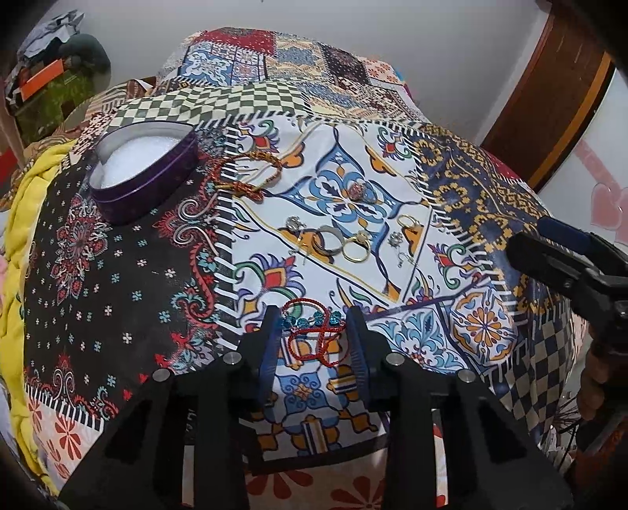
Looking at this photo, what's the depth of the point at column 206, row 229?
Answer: 5.7 in
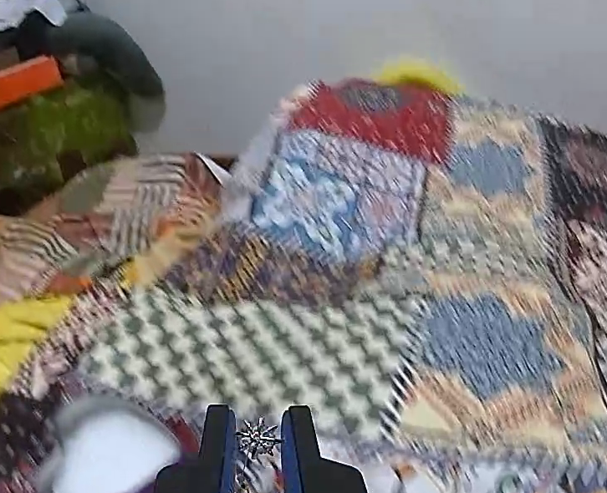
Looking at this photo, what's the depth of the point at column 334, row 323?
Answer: 15.6 in
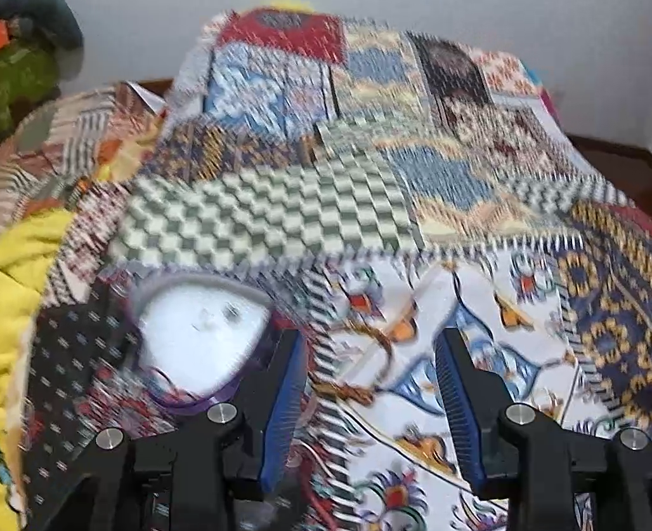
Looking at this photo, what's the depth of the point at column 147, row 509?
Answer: 2.6 in
